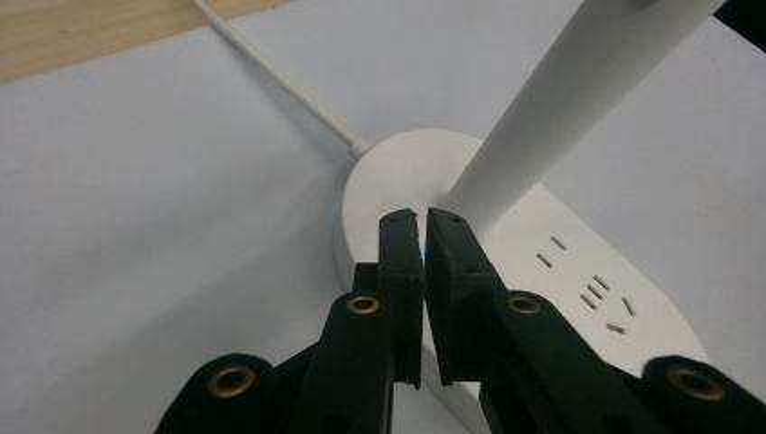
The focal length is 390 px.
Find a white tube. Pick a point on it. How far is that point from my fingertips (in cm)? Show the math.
Where the fingertips would meet: at (416, 243), depth ~ 11.4 cm
White tube: at (620, 35), depth ~ 7.8 cm
Ahead = object depth - fingertip depth = 7.8 - 11.4 = -3.6 cm
Right of the fingertips ~ 3.8 cm
Down from the fingertips ~ -4.4 cm
Straight-line distance = sqrt(ahead**2 + right**2 + down**2) = sqrt((-3.6)**2 + 3.8**2 + (-4.4)**2) = 6.8 cm
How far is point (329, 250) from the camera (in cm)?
17.9
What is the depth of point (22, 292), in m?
0.144
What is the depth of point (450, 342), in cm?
7.7
